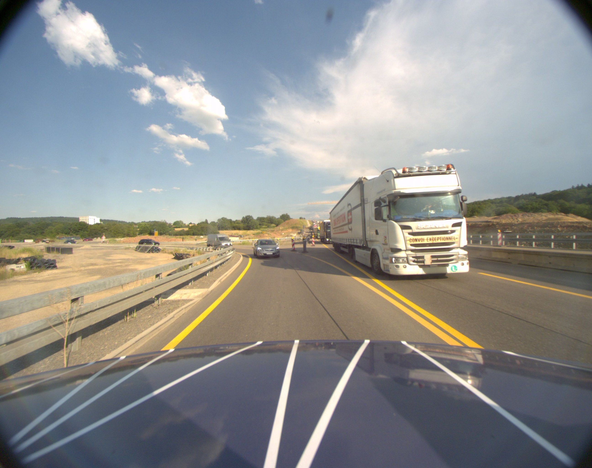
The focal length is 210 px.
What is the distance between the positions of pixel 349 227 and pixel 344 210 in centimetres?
179

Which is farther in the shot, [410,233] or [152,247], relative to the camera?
[152,247]

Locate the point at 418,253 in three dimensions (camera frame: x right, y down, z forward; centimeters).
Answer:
(383, 55, 656)

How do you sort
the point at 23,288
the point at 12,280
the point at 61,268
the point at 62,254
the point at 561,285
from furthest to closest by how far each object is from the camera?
1. the point at 62,254
2. the point at 61,268
3. the point at 12,280
4. the point at 23,288
5. the point at 561,285

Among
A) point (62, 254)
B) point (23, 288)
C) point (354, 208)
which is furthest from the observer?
point (62, 254)

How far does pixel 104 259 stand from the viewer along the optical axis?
2712 cm

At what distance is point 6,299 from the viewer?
9.08m

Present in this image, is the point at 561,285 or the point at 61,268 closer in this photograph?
the point at 561,285

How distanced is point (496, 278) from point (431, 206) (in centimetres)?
311

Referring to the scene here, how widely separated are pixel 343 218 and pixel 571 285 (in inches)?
373

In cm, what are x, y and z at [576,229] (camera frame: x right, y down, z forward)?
(2744, -67, 2042)

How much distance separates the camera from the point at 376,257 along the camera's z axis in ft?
24.5

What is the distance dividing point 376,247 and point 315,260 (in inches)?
258

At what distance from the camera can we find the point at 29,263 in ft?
64.4

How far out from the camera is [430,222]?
6553mm

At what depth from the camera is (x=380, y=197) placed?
7295 millimetres

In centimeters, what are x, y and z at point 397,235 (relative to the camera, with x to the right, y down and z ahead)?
(317, -2, 658)

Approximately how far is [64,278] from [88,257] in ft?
64.8

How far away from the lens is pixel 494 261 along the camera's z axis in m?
9.72

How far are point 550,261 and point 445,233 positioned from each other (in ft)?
15.8

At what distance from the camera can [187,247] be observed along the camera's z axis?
37.9 meters

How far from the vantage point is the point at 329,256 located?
15923mm

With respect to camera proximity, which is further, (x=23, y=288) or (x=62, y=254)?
(x=62, y=254)
